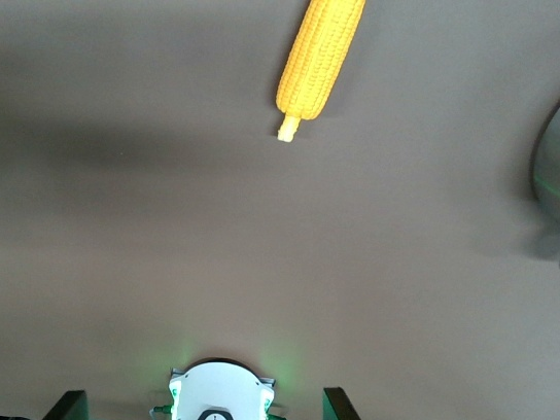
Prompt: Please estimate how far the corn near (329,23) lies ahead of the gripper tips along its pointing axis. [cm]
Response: Approximately 21.1 cm.

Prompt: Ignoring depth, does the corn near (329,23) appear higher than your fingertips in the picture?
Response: Yes.

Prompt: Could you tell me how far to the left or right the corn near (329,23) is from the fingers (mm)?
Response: Just about 98 mm right.

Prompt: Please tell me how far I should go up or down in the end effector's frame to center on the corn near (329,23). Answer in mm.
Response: You'd move 235 mm up.

